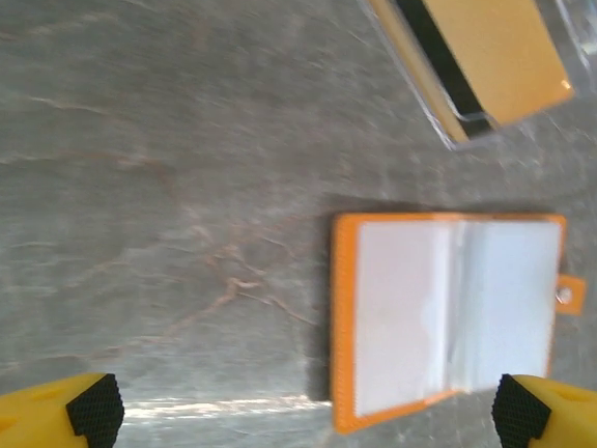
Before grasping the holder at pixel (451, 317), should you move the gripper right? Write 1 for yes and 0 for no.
1
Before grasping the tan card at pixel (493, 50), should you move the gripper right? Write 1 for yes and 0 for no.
1
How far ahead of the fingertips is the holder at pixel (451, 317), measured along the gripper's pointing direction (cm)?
10.9 cm.
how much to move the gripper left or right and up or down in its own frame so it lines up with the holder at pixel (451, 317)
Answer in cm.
Right: 7.7 cm, down: 5.8 cm.
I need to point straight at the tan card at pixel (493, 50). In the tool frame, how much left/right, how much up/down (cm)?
Right: 7.9 cm, up: 7.1 cm.
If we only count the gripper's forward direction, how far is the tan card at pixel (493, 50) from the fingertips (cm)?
12.4 cm.
